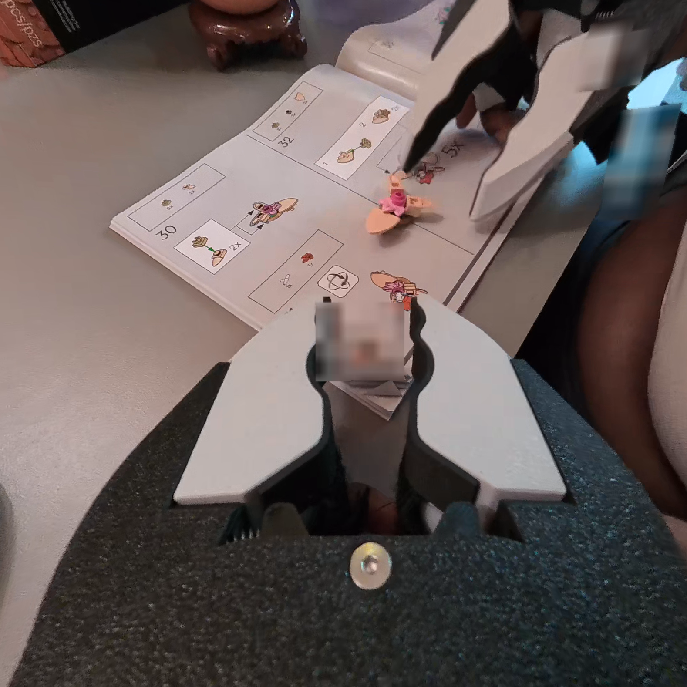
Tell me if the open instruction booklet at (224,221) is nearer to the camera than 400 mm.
Yes.
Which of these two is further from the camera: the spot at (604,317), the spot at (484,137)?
The spot at (484,137).
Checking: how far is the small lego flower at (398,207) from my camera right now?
About 181 mm.
